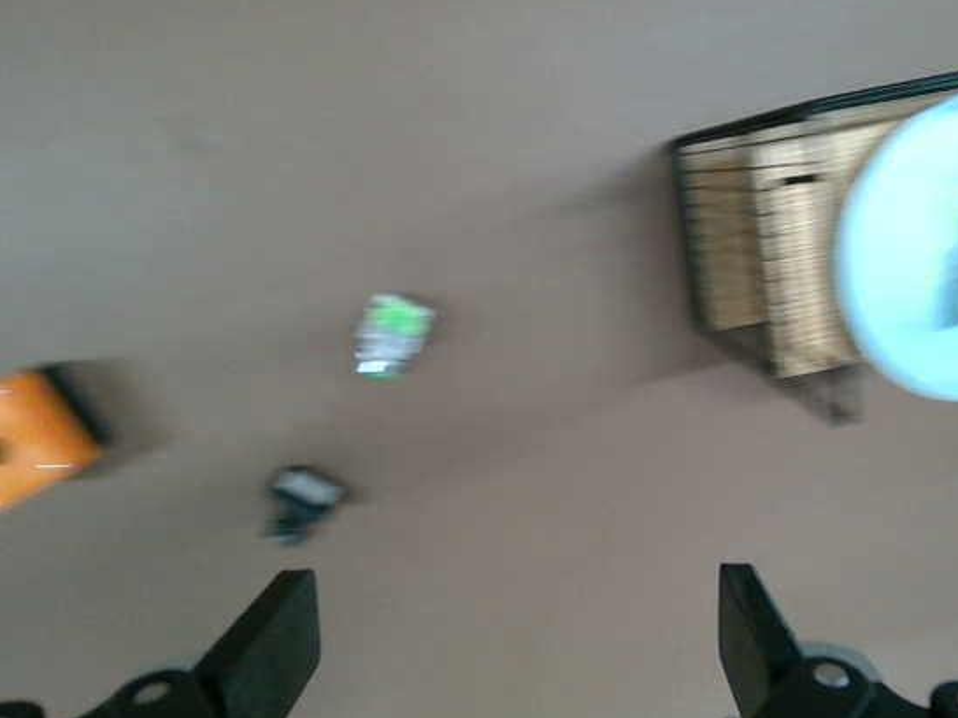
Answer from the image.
If the robot turns its camera a little to the right, does the plate at [902, 292] move toward the middle of the view?
yes
Which side of the plate at [902, 292] do I nudge, right or left, so it ends up farther from the middle of the image?
left
